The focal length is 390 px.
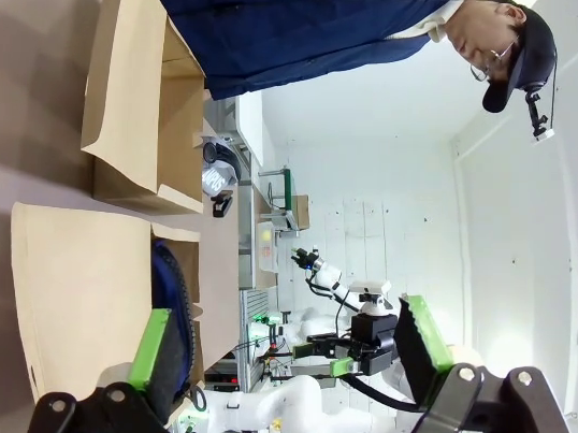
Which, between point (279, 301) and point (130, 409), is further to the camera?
point (279, 301)

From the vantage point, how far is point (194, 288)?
22.86 inches

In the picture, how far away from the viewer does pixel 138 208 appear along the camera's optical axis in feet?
1.752

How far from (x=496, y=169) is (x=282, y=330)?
2138mm

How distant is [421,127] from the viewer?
360.0 centimetres

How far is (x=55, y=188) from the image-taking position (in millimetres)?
353

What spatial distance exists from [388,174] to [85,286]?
148.91 inches

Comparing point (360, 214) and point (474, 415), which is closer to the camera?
point (474, 415)

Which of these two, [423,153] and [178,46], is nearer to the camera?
[178,46]

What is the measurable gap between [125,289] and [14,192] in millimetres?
139

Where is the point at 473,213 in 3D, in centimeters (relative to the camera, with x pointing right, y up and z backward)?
(172.3, 2.6, -336.9)

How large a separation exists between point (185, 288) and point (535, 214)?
2551 mm

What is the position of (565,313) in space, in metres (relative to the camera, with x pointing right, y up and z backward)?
(1.644, -0.572, -1.849)

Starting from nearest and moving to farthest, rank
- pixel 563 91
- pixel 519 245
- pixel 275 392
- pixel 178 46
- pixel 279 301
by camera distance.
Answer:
1. pixel 178 46
2. pixel 275 392
3. pixel 563 91
4. pixel 519 245
5. pixel 279 301

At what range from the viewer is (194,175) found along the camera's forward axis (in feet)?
1.980

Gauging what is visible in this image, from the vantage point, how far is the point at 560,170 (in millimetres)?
1977

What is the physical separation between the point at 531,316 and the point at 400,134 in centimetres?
220.7

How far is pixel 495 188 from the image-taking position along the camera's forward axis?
2911mm

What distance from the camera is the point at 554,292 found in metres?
1.987

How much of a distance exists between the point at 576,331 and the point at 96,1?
8.096 feet

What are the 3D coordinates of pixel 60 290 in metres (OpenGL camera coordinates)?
(-0.165, -0.055, -0.246)

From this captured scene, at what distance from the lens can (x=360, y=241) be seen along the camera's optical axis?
3.766 meters

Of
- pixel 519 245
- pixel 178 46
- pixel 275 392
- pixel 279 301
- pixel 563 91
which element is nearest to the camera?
pixel 178 46
